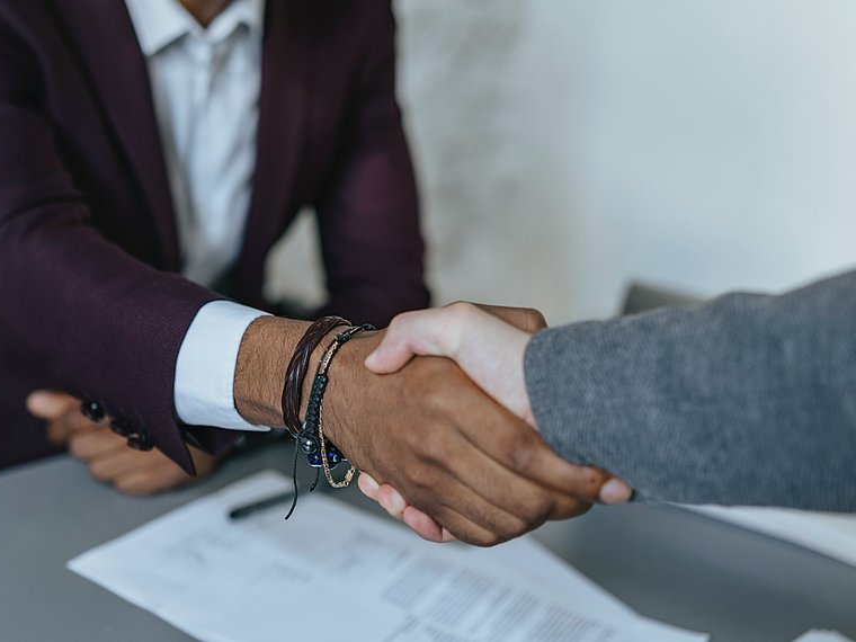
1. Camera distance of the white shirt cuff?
106.5 centimeters.
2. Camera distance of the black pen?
119.5 centimeters.
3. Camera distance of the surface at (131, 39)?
128.9 centimeters.
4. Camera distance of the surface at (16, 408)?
140.4 centimeters.
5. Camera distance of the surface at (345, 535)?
117.8 centimeters.
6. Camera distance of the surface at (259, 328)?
107.4 centimeters.
